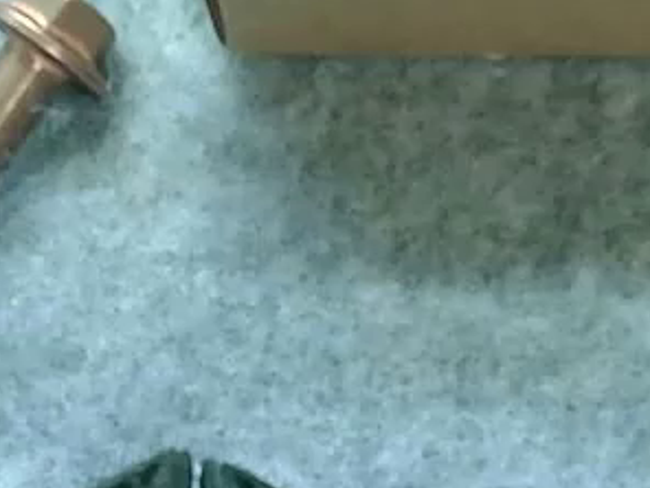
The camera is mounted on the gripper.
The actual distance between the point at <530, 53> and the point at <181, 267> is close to 5.8 cm.
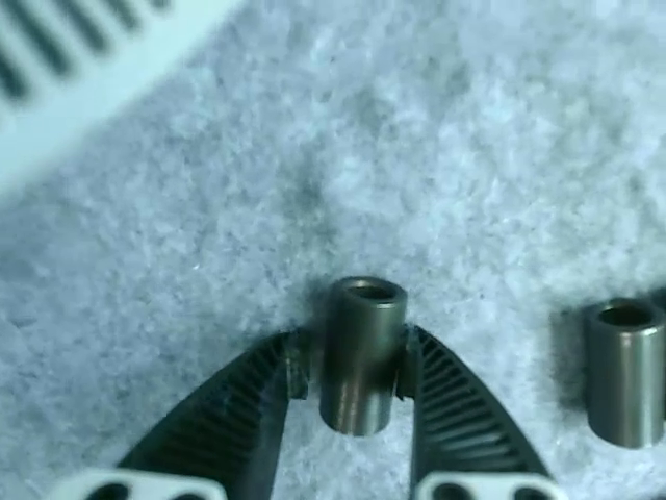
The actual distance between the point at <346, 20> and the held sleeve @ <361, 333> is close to 6.5 cm.
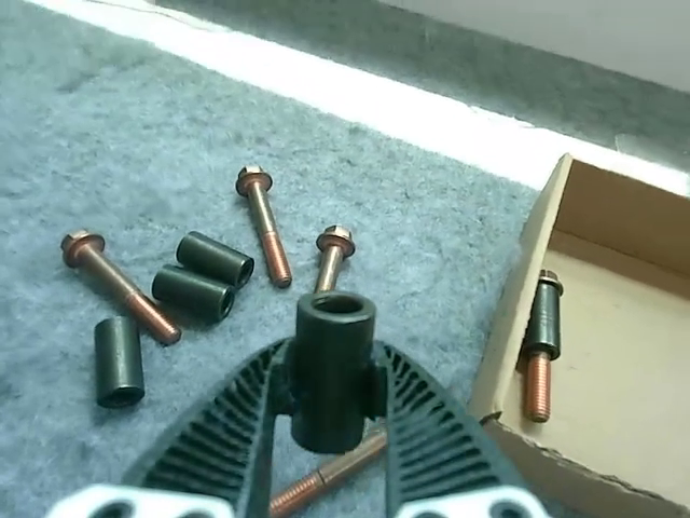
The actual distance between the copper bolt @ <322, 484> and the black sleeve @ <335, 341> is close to 10.0 cm.
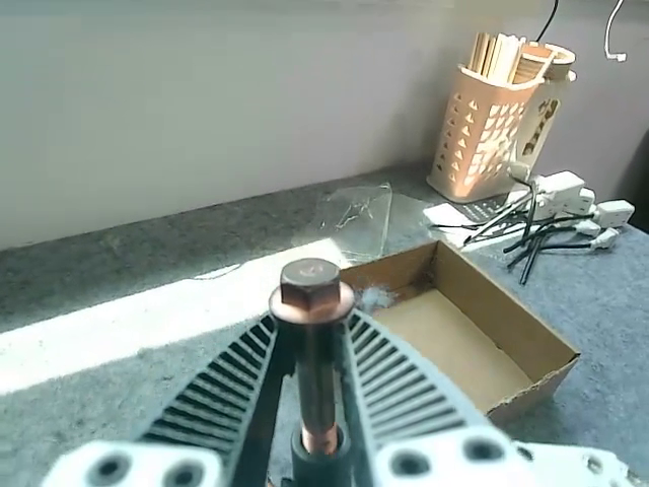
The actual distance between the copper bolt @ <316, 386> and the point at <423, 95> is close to 56.6 cm.
